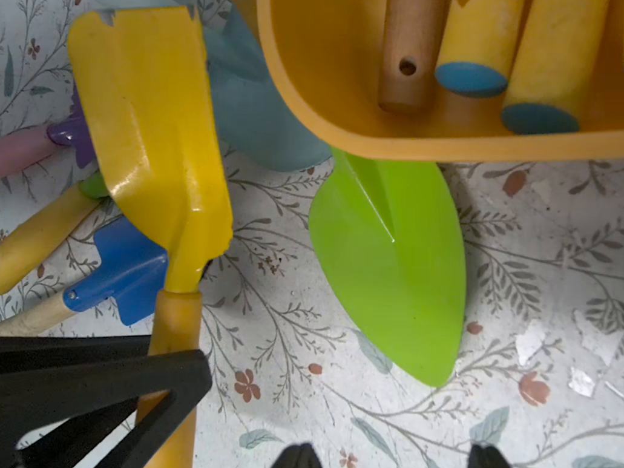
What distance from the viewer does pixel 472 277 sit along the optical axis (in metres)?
0.169

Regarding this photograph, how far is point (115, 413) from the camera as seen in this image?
0.568ft

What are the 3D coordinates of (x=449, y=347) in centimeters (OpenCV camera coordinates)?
(5.9, 4.5, 16.4)

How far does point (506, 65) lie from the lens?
12.4 cm

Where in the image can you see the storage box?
(458,145)

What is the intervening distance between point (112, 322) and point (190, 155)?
0.183 metres

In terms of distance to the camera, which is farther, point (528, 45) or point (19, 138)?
point (19, 138)

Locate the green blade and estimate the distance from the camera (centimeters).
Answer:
(389, 255), 18.6 centimeters

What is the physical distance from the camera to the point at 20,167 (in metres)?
0.336

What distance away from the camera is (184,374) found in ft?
0.551

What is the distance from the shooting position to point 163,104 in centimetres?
16.9

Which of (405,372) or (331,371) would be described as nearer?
(405,372)

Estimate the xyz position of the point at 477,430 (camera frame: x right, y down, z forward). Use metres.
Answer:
(0.074, 0.082, 0.170)

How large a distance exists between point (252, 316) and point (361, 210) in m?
0.090

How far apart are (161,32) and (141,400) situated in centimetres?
12.7

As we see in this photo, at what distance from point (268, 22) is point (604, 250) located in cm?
14.4

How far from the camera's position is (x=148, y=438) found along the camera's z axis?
160 millimetres

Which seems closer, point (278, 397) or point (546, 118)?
point (546, 118)

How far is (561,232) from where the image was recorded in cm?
14.7
